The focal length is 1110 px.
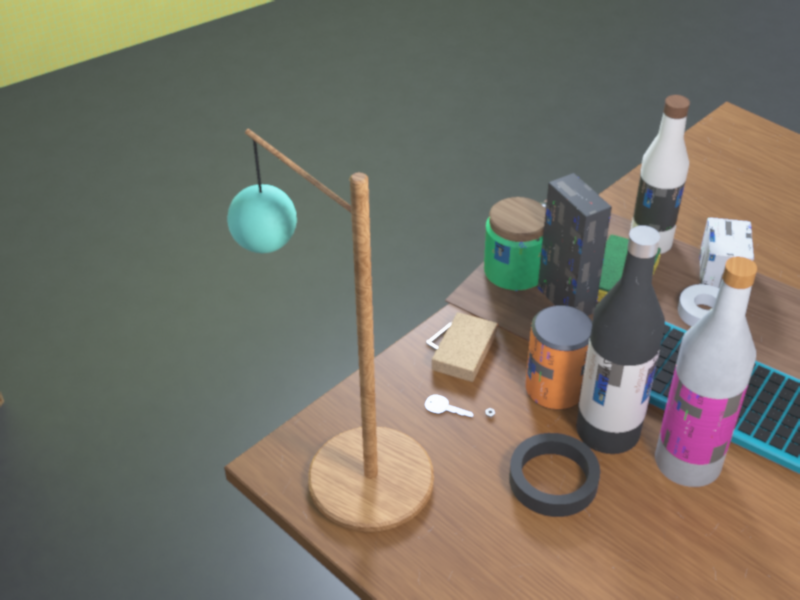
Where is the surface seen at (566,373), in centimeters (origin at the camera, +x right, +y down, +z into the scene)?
(19.4, 8.6, 129.4)

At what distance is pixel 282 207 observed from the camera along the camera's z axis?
3.476 ft

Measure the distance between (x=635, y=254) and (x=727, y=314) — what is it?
0.108 meters

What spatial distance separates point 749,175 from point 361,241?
0.885 metres

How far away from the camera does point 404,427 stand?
132.4 centimetres

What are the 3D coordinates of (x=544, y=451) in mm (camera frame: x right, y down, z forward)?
(168, 176, 1288)

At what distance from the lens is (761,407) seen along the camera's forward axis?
1317 mm

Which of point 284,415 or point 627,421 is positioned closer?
point 627,421

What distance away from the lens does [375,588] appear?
116.5 centimetres

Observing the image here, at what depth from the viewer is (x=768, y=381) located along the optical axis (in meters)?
1.347

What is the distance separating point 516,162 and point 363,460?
6.071 feet

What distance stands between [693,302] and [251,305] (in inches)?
52.86

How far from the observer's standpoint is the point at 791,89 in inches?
126.65

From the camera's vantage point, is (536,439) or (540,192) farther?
(540,192)

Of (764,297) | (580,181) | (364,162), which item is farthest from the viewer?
(364,162)

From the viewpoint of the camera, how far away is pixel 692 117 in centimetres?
311.7

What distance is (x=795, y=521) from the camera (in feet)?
4.011
